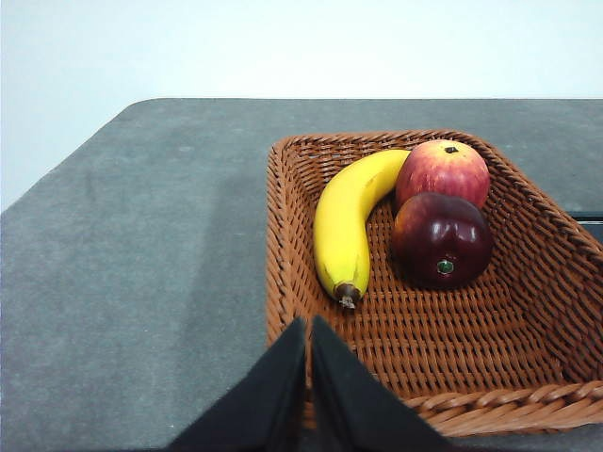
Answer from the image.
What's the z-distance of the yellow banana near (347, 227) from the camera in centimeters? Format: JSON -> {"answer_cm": 29.3}
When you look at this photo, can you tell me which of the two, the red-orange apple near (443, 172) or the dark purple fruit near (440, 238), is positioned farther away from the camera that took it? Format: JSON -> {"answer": "red-orange apple"}
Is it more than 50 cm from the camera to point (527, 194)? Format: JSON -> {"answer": false}
